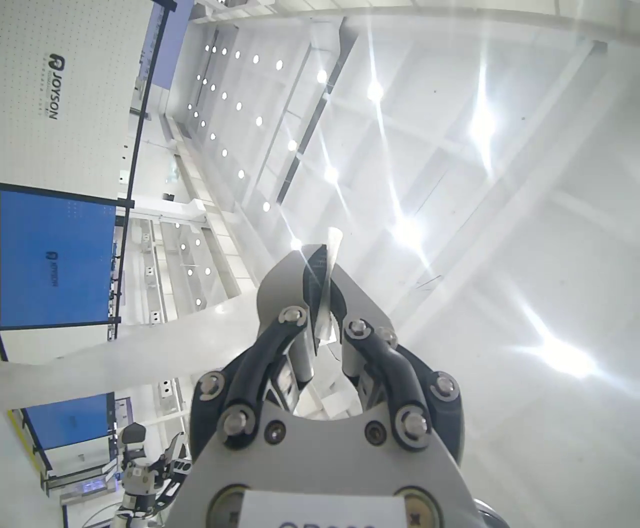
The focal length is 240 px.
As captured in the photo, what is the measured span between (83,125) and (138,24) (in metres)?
0.758

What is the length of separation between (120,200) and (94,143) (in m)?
0.458

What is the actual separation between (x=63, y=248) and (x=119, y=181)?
769 millimetres

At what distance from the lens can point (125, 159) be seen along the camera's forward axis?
5.751 feet

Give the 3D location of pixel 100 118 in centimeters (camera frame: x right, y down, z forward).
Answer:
(-157.7, -100.9, 153.1)

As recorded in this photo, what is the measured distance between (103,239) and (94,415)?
3029 mm

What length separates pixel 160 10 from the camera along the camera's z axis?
4.423ft

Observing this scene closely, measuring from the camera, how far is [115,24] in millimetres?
1279

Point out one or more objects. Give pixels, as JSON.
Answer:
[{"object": "thin strip", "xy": [335, 241]}]

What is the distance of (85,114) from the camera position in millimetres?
1474

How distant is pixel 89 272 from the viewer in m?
2.085

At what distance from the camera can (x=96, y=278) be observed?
84.76 inches

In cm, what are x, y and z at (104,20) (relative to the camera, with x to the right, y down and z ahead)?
(-135.2, -147.6, 124.2)

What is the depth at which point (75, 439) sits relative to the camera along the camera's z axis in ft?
10.611

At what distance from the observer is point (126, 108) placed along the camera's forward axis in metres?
1.573
